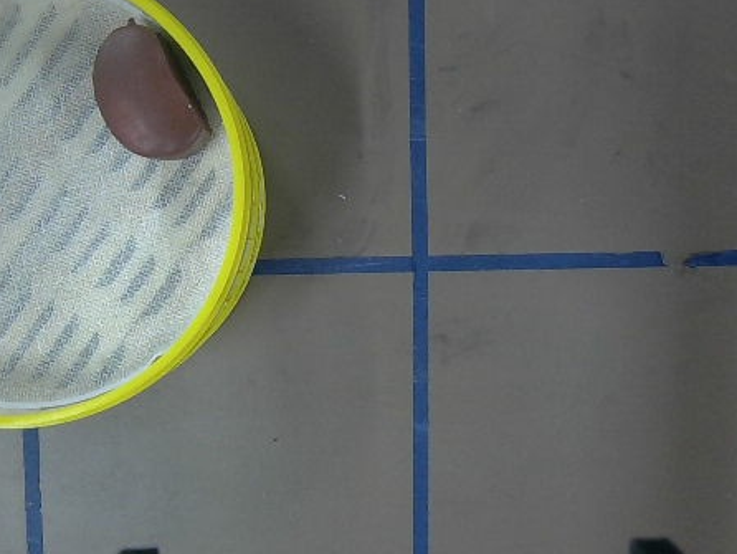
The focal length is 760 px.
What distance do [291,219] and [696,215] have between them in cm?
25.3

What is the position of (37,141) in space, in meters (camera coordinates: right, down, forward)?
(-0.165, -0.067, 0.373)

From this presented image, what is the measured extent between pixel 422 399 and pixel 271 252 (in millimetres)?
132

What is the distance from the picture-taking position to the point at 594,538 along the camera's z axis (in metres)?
0.50

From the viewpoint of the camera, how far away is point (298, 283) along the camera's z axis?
472mm

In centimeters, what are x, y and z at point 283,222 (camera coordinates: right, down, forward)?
(-5.3, -3.4, 46.9)

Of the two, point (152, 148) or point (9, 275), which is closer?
point (152, 148)

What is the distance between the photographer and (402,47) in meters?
0.47

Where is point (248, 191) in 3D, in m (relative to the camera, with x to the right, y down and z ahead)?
(-0.056, -0.040, 0.352)

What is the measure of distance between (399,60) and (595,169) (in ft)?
0.46

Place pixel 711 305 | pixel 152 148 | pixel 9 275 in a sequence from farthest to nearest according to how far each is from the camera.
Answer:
pixel 711 305, pixel 9 275, pixel 152 148

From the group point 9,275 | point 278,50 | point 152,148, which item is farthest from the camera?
point 278,50

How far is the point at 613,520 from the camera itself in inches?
19.58

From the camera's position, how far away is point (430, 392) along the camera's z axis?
48.3 centimetres

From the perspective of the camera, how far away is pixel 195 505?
18.86 inches

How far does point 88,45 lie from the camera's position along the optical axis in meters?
0.37

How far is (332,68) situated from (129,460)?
0.27m

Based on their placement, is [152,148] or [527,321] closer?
[152,148]

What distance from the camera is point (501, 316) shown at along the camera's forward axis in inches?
18.98

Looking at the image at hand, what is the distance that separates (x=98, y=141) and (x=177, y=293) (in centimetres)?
8.5

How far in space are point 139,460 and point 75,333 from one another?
5.07 inches

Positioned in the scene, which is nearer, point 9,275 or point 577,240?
point 9,275

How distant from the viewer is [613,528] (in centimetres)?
49.8
